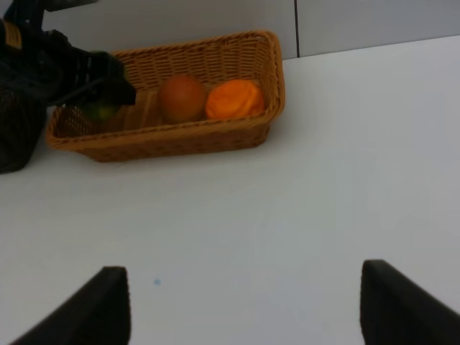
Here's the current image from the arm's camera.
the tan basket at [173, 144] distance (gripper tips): 16.2 in
